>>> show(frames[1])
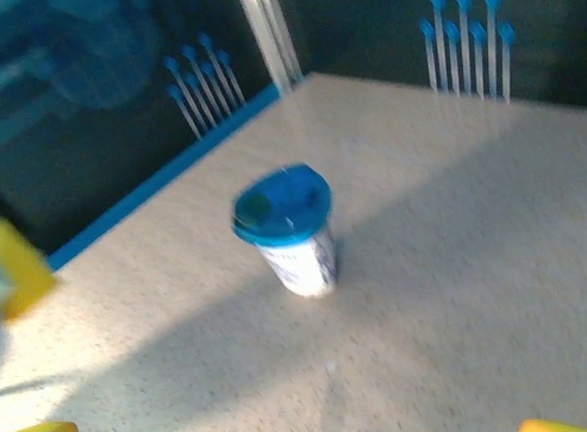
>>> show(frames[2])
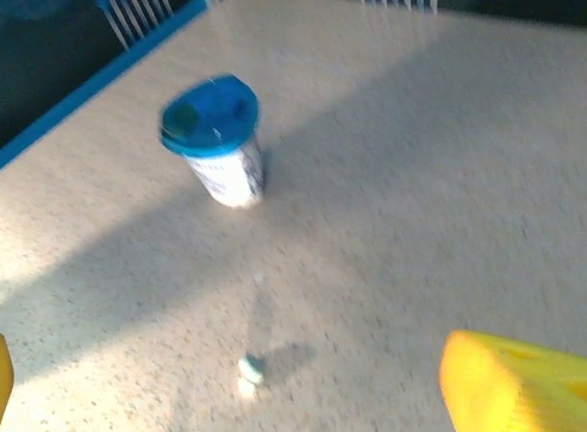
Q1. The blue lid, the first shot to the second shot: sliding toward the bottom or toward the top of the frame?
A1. toward the top

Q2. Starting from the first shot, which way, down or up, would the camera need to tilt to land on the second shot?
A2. down

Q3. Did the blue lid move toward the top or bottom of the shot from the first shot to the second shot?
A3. top

